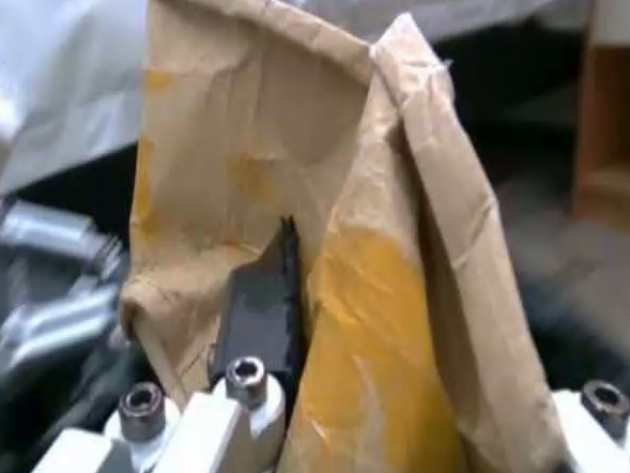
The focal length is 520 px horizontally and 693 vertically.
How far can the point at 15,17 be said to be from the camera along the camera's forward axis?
0.49 m

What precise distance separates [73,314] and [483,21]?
0.89m

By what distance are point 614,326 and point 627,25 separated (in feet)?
1.58

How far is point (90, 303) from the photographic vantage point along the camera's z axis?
0.667 ft

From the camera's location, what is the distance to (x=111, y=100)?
0.55m

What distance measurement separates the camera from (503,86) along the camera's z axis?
42.26 inches

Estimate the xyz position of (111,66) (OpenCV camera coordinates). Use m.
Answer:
(-0.217, -0.135, 0.546)

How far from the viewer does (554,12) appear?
3.536 feet

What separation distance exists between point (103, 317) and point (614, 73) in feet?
3.88

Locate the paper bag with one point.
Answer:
[353,307]

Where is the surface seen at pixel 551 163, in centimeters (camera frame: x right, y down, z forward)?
(61.2, -14.2, 138.8)

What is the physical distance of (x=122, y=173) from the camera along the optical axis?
60.0cm

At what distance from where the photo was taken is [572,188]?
114.3cm

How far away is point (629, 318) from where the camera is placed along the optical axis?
2.671 feet
